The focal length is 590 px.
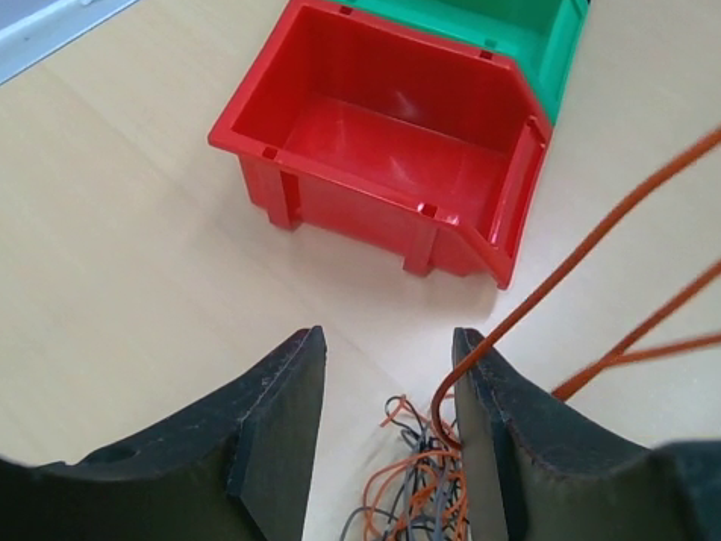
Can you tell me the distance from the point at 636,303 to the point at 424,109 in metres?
0.19

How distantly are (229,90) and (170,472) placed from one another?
15.77 inches

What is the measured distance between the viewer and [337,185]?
30.6 cm

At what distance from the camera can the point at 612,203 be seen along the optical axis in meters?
0.39

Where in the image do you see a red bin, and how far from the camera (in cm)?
(391, 152), 40.7 cm

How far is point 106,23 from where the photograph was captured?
0.45m

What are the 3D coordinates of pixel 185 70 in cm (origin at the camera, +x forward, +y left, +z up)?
(43.4, 12.4, 14.3)

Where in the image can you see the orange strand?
(633,202)

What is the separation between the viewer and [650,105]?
42.8 centimetres

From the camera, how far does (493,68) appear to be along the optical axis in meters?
0.34

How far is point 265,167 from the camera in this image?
1.049 feet

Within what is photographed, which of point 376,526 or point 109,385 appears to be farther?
point 109,385

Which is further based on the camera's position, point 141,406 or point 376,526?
point 141,406

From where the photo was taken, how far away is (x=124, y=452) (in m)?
0.08

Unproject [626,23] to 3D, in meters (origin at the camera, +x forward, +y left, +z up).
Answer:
(0.461, -0.215, 0.200)

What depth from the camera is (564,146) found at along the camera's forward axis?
0.41 metres

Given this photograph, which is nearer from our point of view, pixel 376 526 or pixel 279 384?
pixel 279 384

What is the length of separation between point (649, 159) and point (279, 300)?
277mm

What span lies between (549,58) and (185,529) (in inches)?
15.61
